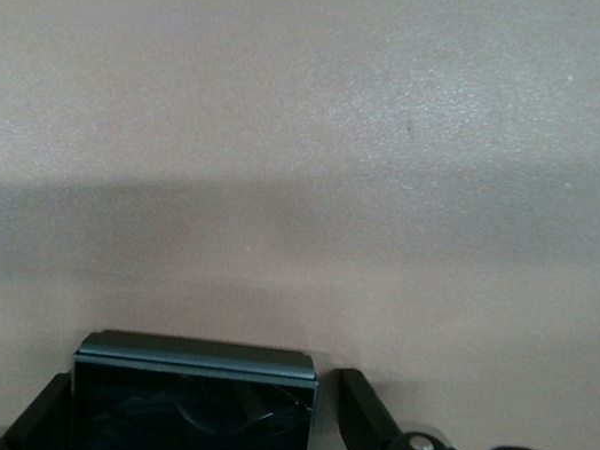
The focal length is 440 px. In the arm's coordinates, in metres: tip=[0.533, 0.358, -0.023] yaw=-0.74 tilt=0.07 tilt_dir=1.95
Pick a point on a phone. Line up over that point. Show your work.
Phone: at (192, 424)
Spot straight below the gripper: (211, 379)
Gap right in the picture ≈ 0.000 m
Gap up in the picture ≈ 0.004 m
Picture right, in the arm's axes = (cos(yaw), sin(yaw)) = (cos(-0.74), sin(-0.74)) = (0.738, -0.674)
Picture up, in the arm's axes = (-sin(yaw), cos(yaw)) = (0.674, 0.738)
Move = gap right × picture right + gap up × picture up = 0.000 × (0.738, -0.674) + 0.004 × (0.674, 0.738) = (0.003, 0.003) m
Target = tip + move = (0.533, 0.358) + (0.003, 0.003) = (0.536, 0.361) m
Length of the move = √(0.003² + 0.003²) = 0.004 m
Lined up before moving (within 0.02 m)? 0.004 < 0.02, so yes
